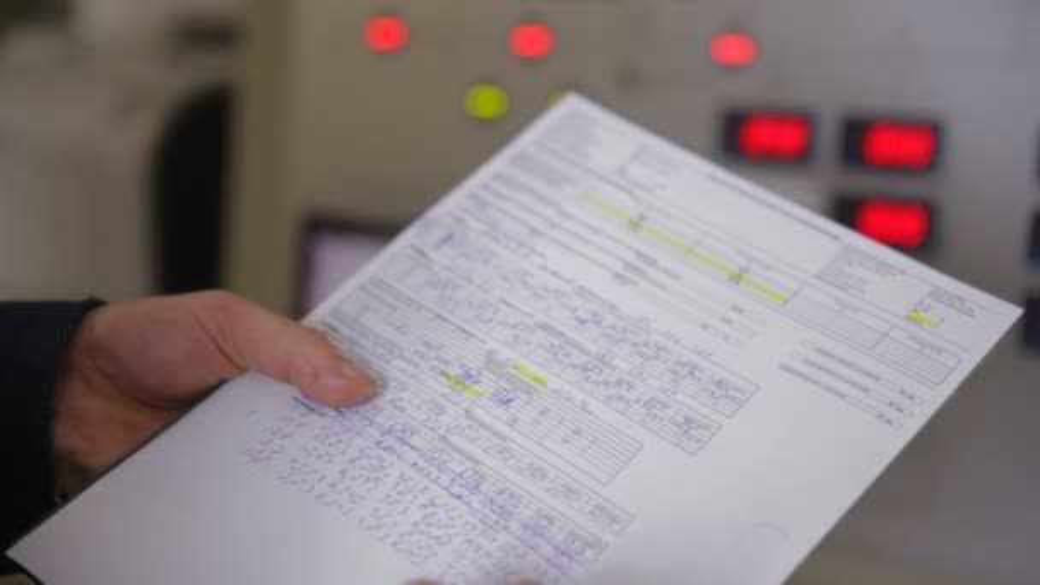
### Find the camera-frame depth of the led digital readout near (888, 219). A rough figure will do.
1.6 meters

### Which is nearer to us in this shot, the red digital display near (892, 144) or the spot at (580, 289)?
the spot at (580, 289)

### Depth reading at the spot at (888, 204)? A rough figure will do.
1.6 meters

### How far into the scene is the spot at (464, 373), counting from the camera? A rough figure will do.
1.4 meters

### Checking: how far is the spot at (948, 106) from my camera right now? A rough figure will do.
1.6 meters

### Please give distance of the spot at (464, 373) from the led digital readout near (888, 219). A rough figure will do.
0.5 meters

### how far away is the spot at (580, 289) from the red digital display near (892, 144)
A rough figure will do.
0.4 meters

